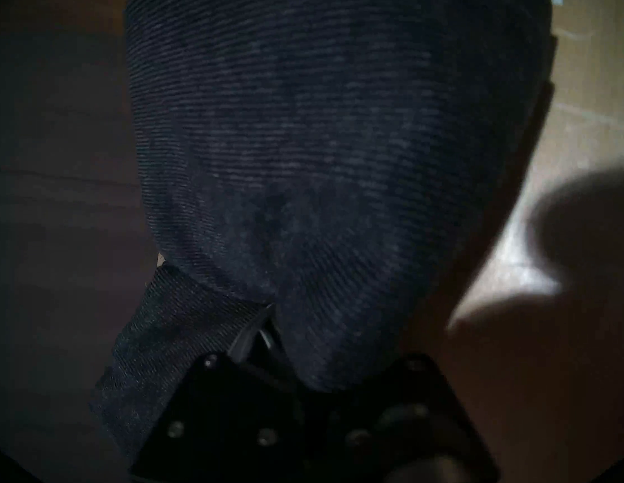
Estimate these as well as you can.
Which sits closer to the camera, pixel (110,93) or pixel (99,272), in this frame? It's pixel (110,93).
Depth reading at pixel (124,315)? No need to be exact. I'd estimate 0.86m.
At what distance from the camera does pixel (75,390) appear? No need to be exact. Maybe 0.80m.
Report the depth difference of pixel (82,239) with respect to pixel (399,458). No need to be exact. That's about 0.67m.
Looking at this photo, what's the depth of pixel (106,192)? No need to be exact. It's 0.72m away.
